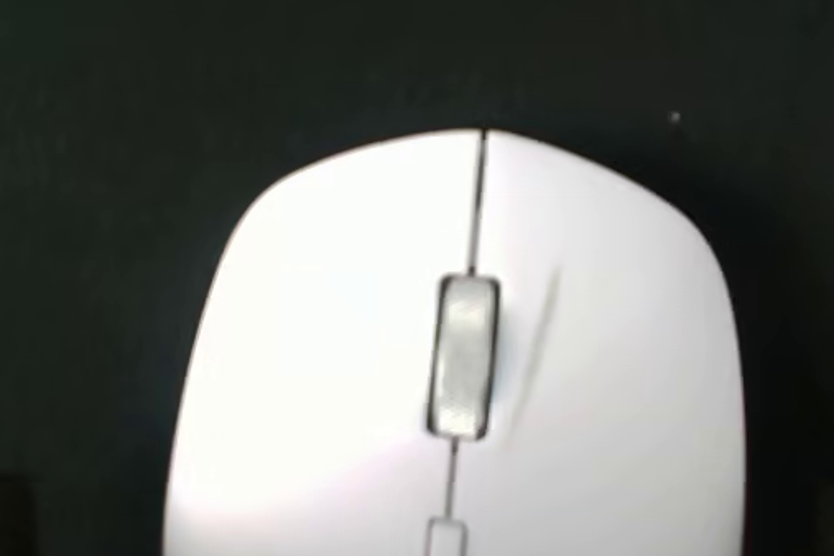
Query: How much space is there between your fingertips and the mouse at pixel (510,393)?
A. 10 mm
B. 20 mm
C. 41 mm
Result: B
